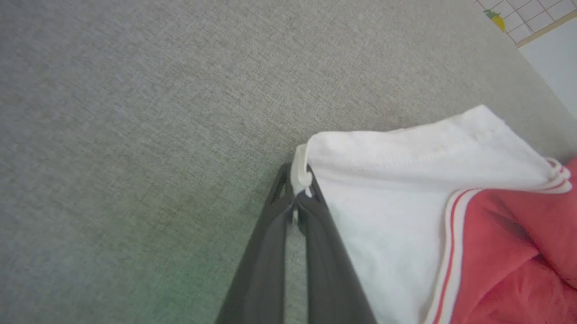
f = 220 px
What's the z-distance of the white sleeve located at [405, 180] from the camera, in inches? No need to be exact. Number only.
5
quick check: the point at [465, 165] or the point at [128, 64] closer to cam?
point at [128, 64]
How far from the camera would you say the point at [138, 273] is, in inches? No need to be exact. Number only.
3
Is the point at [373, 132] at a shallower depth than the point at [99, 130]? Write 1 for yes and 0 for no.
0
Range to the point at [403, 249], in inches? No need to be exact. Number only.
5
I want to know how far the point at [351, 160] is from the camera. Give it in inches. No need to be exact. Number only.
4
